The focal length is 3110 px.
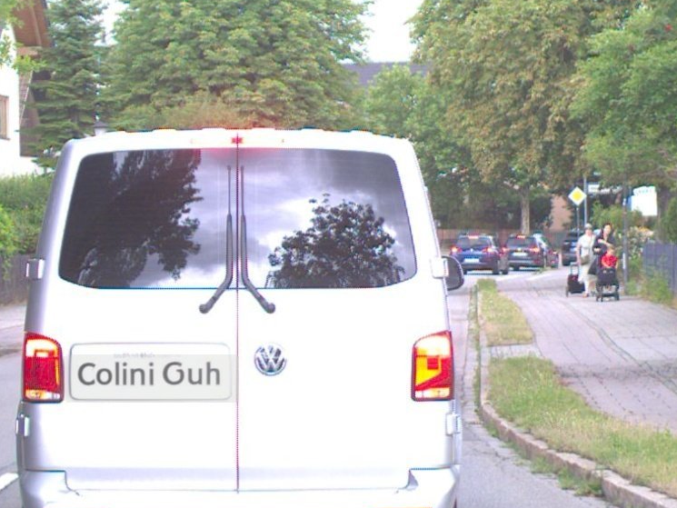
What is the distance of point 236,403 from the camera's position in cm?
1241

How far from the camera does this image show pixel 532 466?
67.3ft

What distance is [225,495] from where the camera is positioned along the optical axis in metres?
12.3

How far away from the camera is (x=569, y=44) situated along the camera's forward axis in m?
72.1
